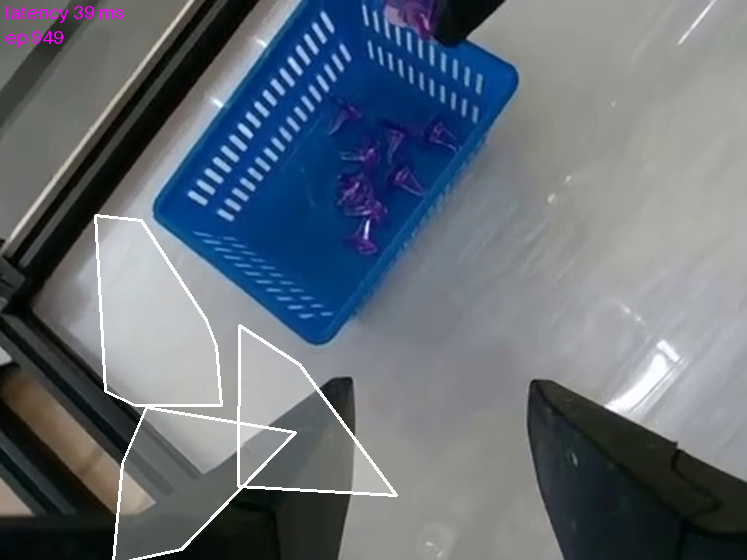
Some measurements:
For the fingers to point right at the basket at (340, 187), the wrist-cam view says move up.
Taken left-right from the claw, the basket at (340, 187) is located 0.040 m left.
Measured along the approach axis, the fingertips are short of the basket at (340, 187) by 0.213 m.
